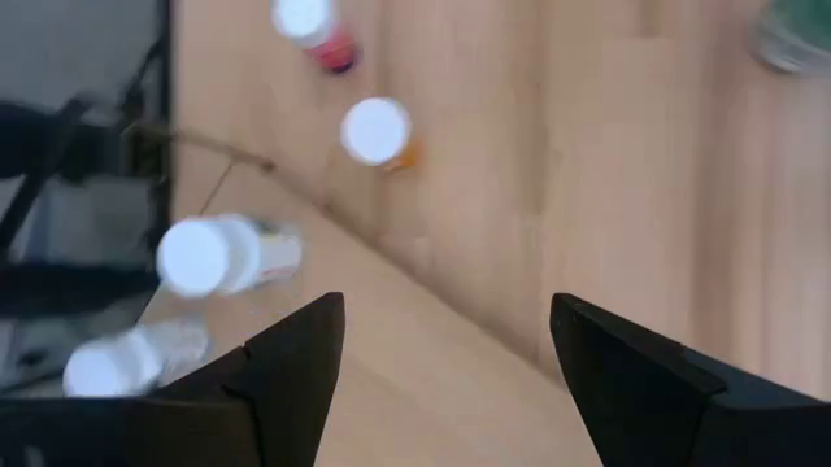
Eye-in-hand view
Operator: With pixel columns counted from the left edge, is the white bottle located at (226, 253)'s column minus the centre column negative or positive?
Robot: Negative.
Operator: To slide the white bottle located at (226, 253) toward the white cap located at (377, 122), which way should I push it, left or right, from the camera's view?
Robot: Right.
